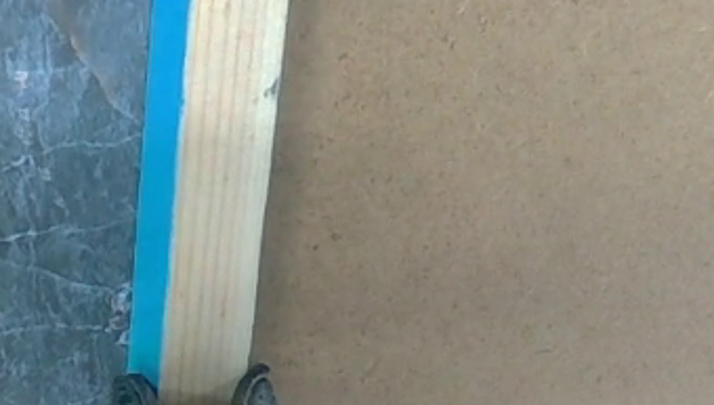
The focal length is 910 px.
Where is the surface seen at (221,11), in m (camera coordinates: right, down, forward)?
(-0.020, -0.028, 0.134)

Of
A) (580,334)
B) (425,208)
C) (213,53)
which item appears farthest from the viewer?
(580,334)

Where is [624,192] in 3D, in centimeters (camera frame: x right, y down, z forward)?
(4.9, -0.1, 17.9)

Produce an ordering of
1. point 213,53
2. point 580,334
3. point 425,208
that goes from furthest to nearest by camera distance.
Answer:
point 580,334 → point 425,208 → point 213,53

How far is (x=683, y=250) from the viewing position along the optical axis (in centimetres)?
18.9

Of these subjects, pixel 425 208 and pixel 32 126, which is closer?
pixel 32 126

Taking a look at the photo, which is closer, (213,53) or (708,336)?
(213,53)

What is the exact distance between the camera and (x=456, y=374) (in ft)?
0.570

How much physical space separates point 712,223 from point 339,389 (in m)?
0.082

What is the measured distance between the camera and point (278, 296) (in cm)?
15.4

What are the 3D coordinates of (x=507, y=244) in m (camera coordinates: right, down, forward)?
(0.026, 0.008, 0.171)

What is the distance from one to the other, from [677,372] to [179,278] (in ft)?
0.367

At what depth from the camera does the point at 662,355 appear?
19.5cm

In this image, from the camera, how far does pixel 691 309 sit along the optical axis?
0.637ft

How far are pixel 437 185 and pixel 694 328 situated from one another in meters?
0.071

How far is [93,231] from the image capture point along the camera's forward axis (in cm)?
14.4

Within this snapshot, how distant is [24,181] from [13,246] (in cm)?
1.1

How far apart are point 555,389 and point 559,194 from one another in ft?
0.132

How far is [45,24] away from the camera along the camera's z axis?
0.133 metres

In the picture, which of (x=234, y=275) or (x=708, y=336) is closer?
(x=234, y=275)

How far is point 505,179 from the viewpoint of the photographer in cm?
16.7

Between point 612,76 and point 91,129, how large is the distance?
91 millimetres

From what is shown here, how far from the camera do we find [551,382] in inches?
7.25
